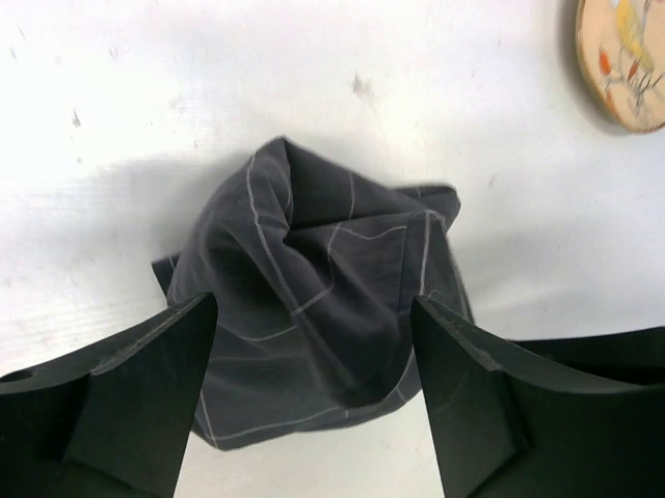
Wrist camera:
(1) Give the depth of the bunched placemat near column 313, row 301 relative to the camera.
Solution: 19.3 cm
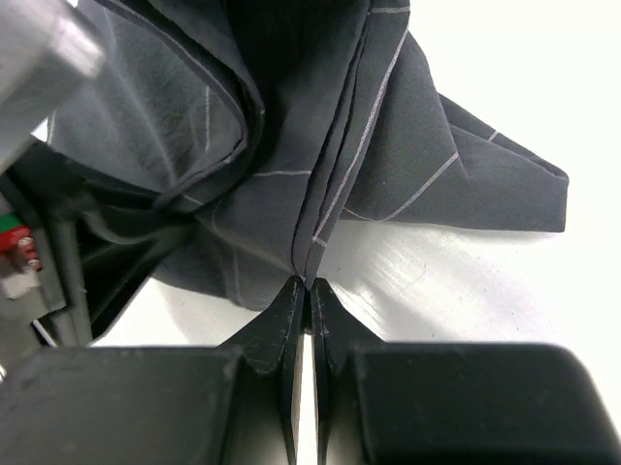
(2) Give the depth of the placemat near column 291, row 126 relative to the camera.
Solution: 14.8 cm
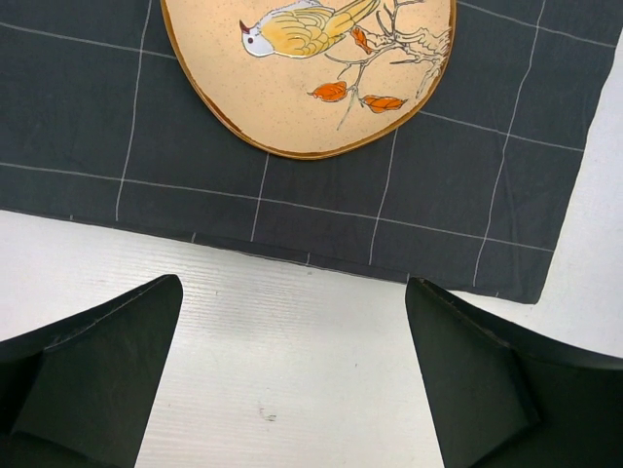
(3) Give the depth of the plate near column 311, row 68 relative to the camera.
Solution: 27.2 cm
